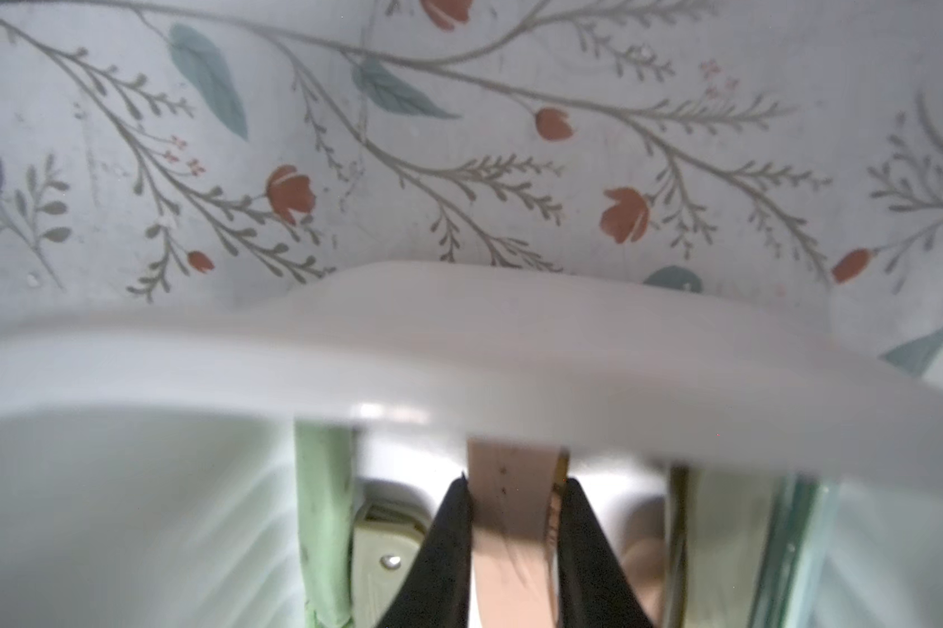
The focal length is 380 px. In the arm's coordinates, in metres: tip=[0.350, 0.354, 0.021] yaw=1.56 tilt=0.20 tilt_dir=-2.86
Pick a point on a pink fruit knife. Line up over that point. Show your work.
Pink fruit knife: at (508, 504)
Going straight down, the gripper lands at: (522, 500)
Error right in the image ≈ -0.003 m
Error up in the image ≈ 0.008 m
Image right, in the arm's axes = (cos(yaw), sin(yaw)) = (cos(1.56), sin(1.56)) = (0.011, 1.000)
Image up, in the arm's axes = (-sin(yaw), cos(yaw)) = (-1.000, 0.011)
Move = error right × image right + error up × image up = -0.003 × (0.011, 1.000) + 0.008 × (-1.000, 0.011) = (-0.008, -0.003) m
Target = tip + move = (0.350, 0.354) + (-0.008, -0.003) = (0.342, 0.351) m
Length of the move = √((-0.008)² + (-0.003)²) = 0.009 m
Lined up already (within 0.02 m)? 0.009 < 0.02, so yes
